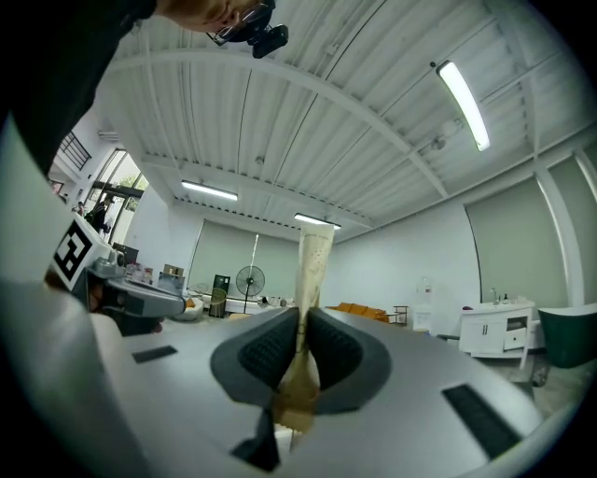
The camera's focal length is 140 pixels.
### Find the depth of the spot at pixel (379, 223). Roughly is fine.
3.5 m

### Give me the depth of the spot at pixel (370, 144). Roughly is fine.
1.6 m

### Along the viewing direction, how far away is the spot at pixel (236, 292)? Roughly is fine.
3.9 m

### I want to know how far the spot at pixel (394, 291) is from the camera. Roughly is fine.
2.8 m

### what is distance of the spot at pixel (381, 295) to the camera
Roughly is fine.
3.1 m

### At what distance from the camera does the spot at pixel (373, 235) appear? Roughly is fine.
3.8 m

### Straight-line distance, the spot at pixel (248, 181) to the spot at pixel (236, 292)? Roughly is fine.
3.3 m

